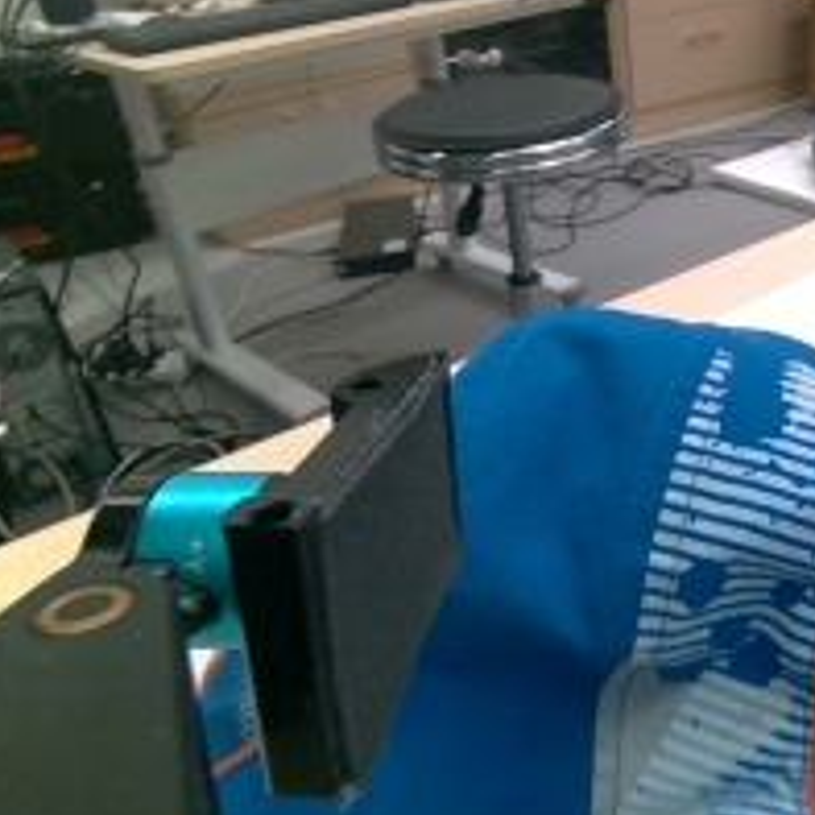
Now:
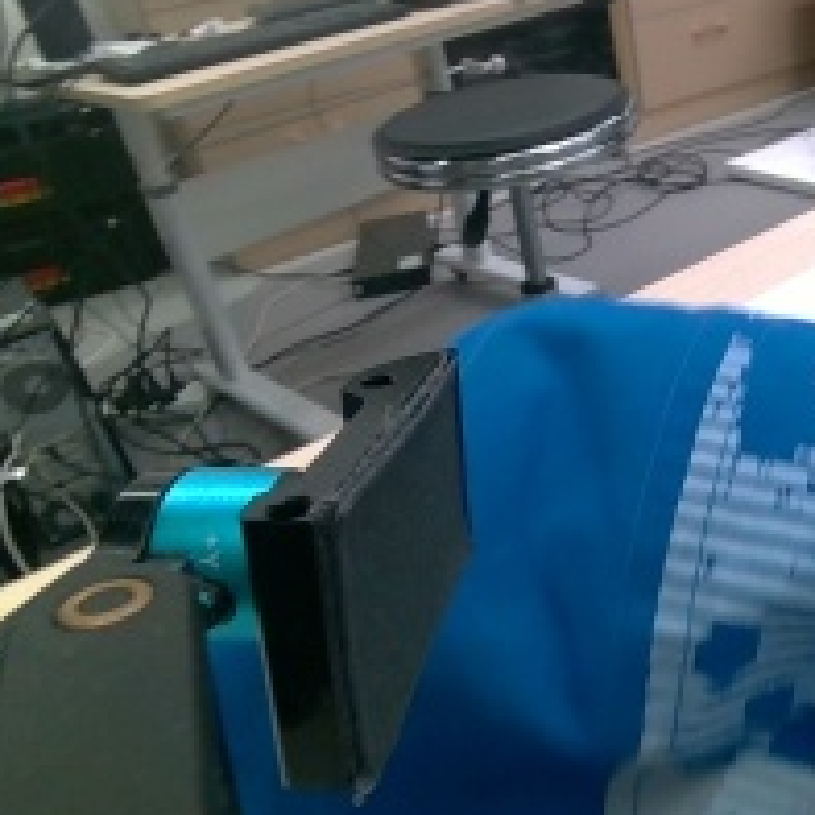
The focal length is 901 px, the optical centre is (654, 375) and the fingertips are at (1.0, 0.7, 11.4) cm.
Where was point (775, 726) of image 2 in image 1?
[734, 646]
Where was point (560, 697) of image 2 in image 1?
[574, 607]
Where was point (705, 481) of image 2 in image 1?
[693, 455]
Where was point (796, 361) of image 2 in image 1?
[766, 369]
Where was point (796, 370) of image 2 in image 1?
[766, 376]
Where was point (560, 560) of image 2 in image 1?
[580, 510]
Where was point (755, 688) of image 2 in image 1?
[720, 614]
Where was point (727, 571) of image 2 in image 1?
[706, 522]
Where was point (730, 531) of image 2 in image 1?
[709, 493]
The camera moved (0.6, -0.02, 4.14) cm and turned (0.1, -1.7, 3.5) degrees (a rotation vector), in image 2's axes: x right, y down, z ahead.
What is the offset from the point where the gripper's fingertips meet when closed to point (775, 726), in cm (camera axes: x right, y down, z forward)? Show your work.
In image 1: (734, 646)
Lens distortion: small
Without the rotation = (734, 646) rotated by (-0.1, 1.7, -3.5) degrees = (778, 642)
Disparity in y = 642 − 726 = -84 px
Pixels from centre = 642 − 375 = 267 px
Depth = (focal length × move down − pixels from centre × move ahead) / disparity = (901 × (-0.02) − 267 × 4.14) / (-84) = (-18.02 − 1105.38) / (-84) = -1123.4 / (-84) = 13.4 cm
Right of the camera = (x − centre x) × depth / focal length = (775 − 654) × 13.4 / 901 = 1.8 cm
Down from the camera = (y − centre y) × depth / focal length = (726 − 375) × 13.4 / 901 = 5.2 cm
From the fingertips = (right, down, depth) − fingertips = (1.8, 5.2, 13.4) − (1.0, 0.7, 11.4) = (0.8, 4.5, 2.0) cm
Between the fingers? no
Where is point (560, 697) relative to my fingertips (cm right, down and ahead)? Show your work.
In image 1: (574, 607)
Lens distortion: small
Without the rotation = (574, 607) rotated by (-0.1, 1.7, -3.5) degrees = (615, 612)
Disparity in y = 612 − 697 = -85 px
Pixels from centre = 612 − 375 = 237 px
Depth = (focal length × move down − pixels from centre × move ahead) / disparity = (901 × (-0.02) − 237 × 4.14) / (-85) = (-18.02 − 981.18) / (-85) = -999.2 / (-85) = 11.8 cm
Right of the camera = (x − centre x) × depth / focal length = (560 − 654) × 11.8 / 901 = -1.2 cm
Down from the camera = (y − centre y) × depth / focal length = (697 − 375) × 11.8 / 901 = 4.2 cm
From the fingertips = (right, down, depth) − fingertips = (-1.2, 4.2, 11.8) − (1.0, 0.7, 11.4) = (-2.2, 3.5, 0.4) cm
Between the fingers? no
